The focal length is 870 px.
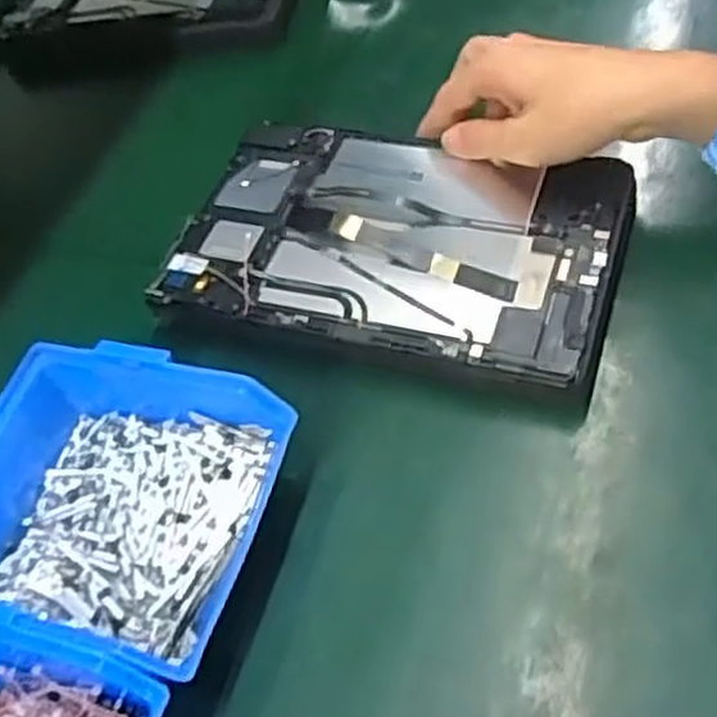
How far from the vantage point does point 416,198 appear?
1.629ft

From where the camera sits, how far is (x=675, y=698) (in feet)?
1.156

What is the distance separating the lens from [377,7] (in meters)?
0.643

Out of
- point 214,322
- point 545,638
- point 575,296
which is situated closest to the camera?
point 545,638

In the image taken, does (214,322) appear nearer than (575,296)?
No

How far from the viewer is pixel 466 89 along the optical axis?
0.474 meters

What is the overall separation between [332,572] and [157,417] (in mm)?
116

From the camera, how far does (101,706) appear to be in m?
0.372

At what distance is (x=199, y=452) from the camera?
0.428m

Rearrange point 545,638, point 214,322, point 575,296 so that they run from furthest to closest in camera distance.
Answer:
1. point 214,322
2. point 575,296
3. point 545,638

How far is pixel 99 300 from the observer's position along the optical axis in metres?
0.566

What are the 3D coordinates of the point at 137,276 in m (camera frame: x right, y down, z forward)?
(-0.140, -0.055, 0.567)

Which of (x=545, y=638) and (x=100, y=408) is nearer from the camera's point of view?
(x=545, y=638)

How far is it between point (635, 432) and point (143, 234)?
0.336 m

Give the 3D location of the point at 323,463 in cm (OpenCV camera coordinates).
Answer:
(-1.6, 4.9, 44.2)

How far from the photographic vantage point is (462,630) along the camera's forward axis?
38.7cm

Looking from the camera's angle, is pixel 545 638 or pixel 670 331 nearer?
pixel 545 638

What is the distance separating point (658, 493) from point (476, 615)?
0.097 metres

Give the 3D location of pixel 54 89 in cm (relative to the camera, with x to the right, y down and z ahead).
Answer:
(-25.8, -23.1, 73.6)

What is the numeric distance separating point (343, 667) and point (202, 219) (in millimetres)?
263

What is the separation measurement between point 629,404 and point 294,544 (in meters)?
0.173

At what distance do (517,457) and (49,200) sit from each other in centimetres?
53.3

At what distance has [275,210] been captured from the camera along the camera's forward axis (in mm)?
511
